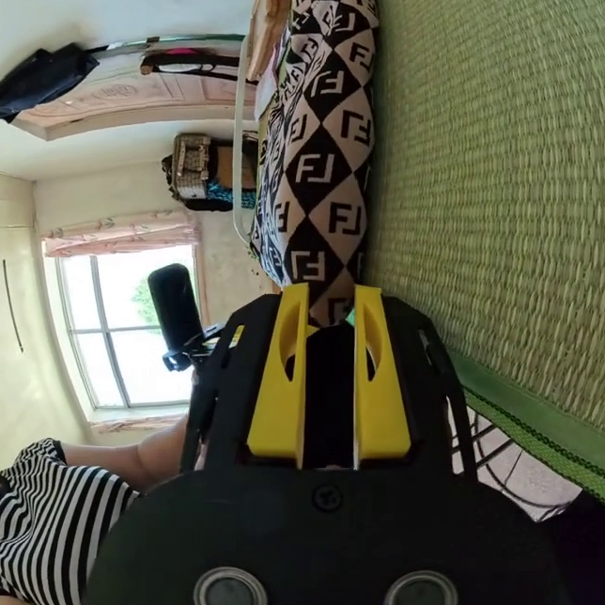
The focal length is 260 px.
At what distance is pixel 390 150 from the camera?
0.620 ft

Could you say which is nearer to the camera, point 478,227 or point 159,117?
point 478,227

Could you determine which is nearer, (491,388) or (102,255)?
(491,388)

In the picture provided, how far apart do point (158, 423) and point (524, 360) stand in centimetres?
438.7

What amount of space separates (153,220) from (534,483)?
11.768ft

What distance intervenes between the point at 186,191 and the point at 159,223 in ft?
2.59

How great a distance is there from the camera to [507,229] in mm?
100

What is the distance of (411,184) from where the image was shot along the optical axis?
0.17 metres

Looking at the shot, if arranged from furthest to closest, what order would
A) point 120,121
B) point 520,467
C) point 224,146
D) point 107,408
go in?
point 107,408, point 224,146, point 120,121, point 520,467

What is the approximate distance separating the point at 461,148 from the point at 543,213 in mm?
68

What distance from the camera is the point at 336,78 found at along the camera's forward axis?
0.17 m

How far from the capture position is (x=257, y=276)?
319.9cm

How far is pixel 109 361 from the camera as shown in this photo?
10.818 ft

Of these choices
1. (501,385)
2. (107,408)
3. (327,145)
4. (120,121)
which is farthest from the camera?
(107,408)

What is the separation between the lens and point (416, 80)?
0.474 feet

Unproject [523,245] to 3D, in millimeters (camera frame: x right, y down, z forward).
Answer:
(101, -26, 92)

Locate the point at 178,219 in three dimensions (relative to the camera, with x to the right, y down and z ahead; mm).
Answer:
(-1452, -944, 2790)

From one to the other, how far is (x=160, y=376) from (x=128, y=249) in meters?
1.93

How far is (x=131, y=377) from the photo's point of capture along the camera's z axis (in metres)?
3.48

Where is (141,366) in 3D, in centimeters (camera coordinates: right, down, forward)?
(-241.5, 94.9, 348.3)

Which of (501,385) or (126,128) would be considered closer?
(501,385)

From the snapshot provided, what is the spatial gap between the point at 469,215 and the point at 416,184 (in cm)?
5.4

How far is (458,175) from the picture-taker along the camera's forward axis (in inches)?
5.02
